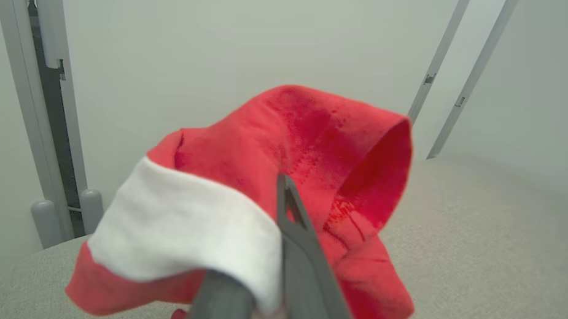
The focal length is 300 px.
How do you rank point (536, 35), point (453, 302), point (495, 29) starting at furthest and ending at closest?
point (495, 29) → point (536, 35) → point (453, 302)

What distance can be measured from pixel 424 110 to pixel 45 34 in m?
1.078

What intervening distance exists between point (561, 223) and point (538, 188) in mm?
176

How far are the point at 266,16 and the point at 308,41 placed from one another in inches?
5.01

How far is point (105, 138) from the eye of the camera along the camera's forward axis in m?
0.545

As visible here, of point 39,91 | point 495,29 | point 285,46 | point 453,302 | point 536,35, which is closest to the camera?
point 453,302

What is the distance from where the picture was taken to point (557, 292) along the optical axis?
0.440m

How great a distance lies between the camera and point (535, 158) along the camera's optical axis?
0.833 m

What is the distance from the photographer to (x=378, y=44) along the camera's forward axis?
0.816 m

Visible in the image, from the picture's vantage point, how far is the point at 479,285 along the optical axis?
411 mm

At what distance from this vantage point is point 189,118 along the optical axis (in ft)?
2.042

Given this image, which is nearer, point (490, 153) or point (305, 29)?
point (305, 29)

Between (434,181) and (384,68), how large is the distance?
0.384m

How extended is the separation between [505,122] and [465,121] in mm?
119

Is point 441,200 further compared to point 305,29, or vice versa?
point 305,29

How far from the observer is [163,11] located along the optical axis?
488mm

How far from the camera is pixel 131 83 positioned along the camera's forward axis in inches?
20.40

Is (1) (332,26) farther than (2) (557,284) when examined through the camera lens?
Yes

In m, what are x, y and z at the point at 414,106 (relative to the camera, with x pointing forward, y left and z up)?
(1.094, -0.466, 0.190)

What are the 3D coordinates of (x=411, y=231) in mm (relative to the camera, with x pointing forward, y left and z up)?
(484, -204, -116)

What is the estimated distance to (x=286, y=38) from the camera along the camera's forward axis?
64.7cm

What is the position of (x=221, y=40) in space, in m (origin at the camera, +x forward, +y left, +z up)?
(0.570, 0.119, 0.225)

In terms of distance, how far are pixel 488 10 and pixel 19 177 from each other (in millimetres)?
1199
